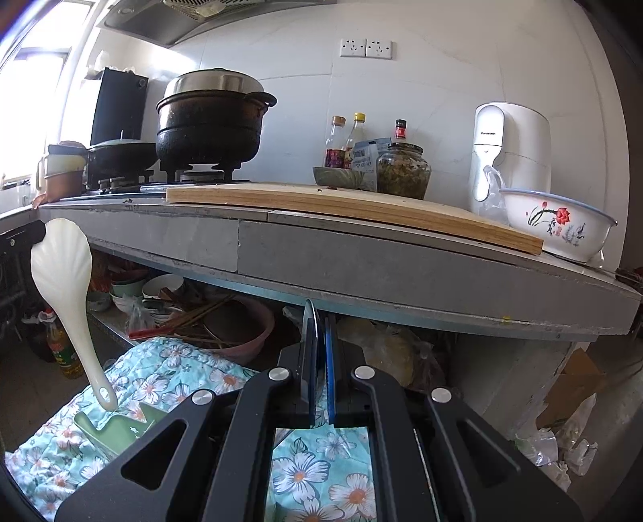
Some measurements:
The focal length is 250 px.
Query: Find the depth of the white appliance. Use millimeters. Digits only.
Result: 367
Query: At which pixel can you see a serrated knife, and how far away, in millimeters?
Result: not found
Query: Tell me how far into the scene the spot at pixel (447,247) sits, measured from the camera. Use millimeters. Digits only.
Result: 192
